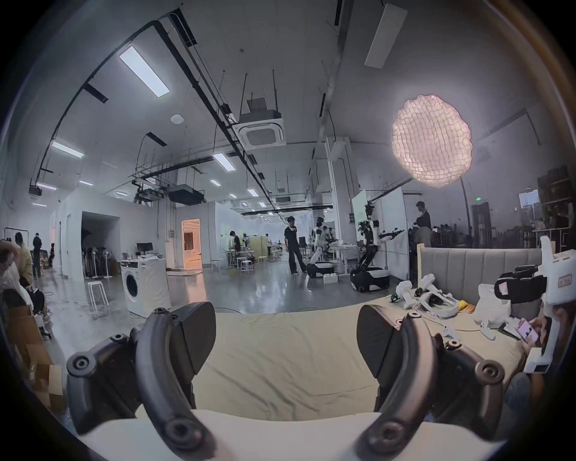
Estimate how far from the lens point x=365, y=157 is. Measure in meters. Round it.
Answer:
6.6 m.
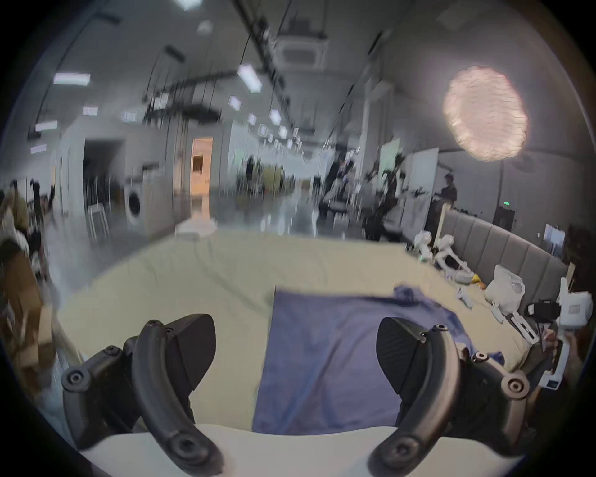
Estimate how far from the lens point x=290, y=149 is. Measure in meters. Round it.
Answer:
6.7 m.
